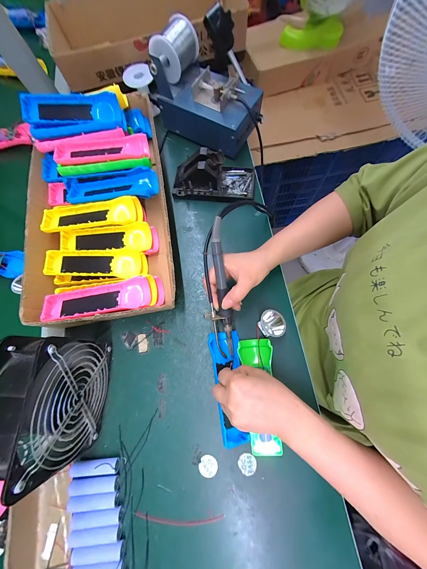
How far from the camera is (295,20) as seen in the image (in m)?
0.66

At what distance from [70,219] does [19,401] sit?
0.30m

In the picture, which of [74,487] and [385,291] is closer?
[385,291]

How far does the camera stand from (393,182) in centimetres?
27.4

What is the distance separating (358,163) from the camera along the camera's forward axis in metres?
0.82

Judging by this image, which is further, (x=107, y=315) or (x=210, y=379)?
(x=210, y=379)

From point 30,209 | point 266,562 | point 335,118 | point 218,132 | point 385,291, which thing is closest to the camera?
point 385,291

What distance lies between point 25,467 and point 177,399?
0.597ft

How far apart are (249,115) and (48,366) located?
50.2 cm

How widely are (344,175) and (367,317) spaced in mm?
879

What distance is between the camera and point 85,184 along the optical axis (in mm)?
393

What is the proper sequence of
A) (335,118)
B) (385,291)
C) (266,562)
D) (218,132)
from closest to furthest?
1. (385,291)
2. (266,562)
3. (218,132)
4. (335,118)

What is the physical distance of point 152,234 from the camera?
38.2 centimetres

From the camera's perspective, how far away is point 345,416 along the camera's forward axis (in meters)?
0.24

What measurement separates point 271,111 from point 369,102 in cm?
30.6

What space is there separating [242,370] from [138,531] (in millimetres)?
265

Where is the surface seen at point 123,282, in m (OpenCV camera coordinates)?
(-0.139, -0.003, 0.332)

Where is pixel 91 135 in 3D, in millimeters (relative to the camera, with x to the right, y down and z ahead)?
(-212, -259, 375)

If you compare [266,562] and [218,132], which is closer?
[266,562]

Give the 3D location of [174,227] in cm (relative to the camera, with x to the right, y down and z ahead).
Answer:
(-7.8, -11.3, 42.5)

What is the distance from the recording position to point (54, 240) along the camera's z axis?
377 mm

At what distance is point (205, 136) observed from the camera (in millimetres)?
443

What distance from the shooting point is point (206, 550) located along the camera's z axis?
0.29m
